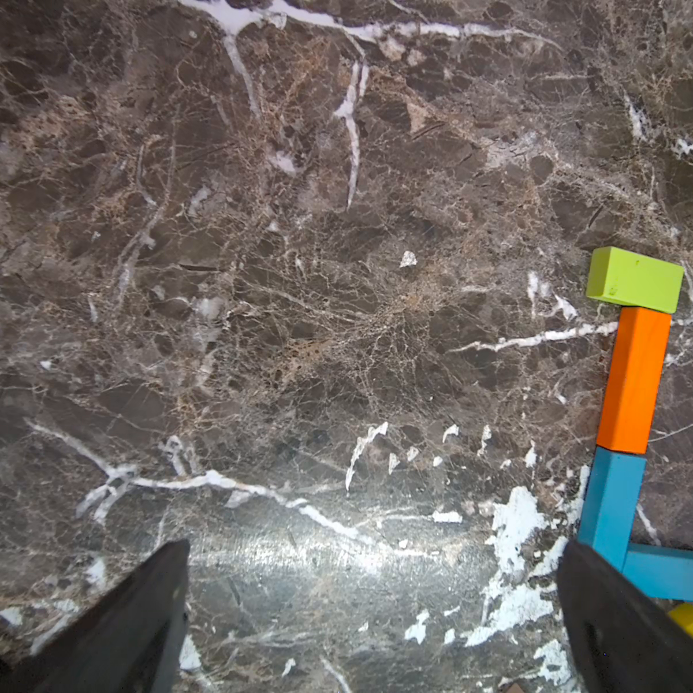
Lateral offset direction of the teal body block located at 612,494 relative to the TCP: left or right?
right
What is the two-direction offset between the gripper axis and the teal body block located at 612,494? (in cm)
15.8 centimetres right, then 11.1 centimetres down
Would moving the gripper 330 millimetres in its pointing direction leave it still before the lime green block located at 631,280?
no
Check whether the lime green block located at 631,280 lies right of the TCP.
yes
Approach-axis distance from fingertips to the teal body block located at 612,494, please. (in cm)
12.6 centimetres
